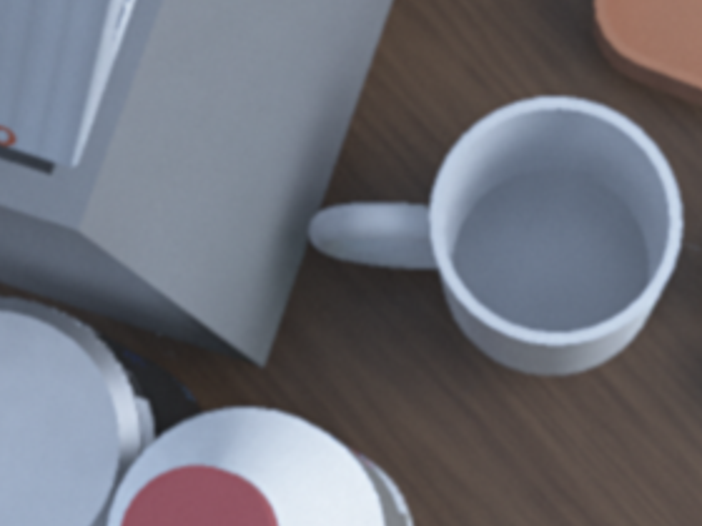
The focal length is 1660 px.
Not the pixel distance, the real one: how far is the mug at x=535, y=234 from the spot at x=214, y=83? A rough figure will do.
Around 0.18 m.
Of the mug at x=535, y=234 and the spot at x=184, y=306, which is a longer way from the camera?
The mug at x=535, y=234.
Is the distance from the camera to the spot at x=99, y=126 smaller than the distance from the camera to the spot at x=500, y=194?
Yes.
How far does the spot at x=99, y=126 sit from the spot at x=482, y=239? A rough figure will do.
Around 0.23 m.
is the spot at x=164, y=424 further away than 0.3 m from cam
Yes.
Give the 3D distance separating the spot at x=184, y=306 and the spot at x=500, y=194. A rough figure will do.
Around 0.15 m.
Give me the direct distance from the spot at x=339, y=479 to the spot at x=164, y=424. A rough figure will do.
Around 0.08 m.
